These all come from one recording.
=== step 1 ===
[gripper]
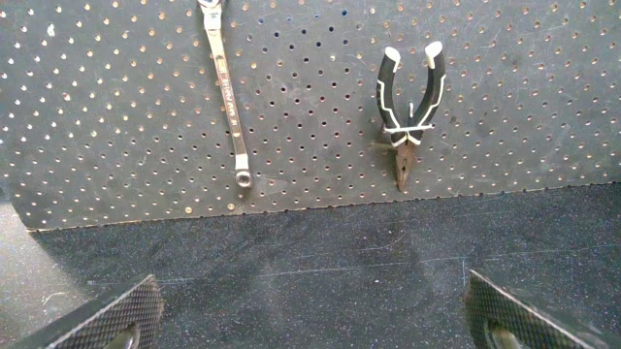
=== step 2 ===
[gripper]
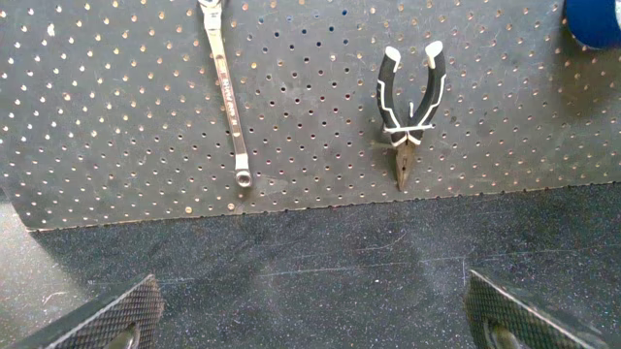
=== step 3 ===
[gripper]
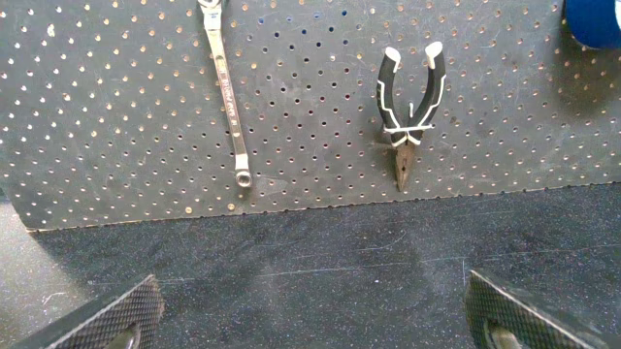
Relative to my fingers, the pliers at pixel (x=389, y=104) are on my right.
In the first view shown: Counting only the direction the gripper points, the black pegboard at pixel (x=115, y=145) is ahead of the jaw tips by 9.3 inches.
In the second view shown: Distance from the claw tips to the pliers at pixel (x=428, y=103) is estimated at 10.3 inches.
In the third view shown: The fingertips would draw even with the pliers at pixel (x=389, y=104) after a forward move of 9.3 inches.
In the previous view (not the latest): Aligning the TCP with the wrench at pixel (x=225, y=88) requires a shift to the left.
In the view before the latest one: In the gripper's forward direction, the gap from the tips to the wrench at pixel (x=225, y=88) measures 9.5 inches.
